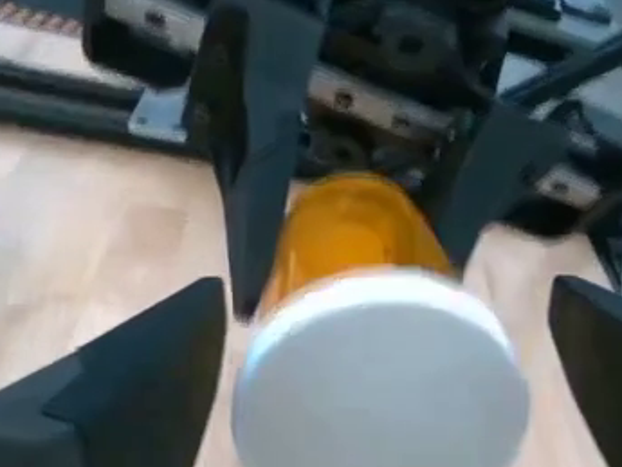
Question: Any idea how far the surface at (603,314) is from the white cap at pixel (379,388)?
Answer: 3.7 centimeters

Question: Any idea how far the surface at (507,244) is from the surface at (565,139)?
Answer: 37.3 centimeters

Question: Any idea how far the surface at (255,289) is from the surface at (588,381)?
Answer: 7.1 centimeters

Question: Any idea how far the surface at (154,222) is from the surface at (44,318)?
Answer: 11.0 centimeters

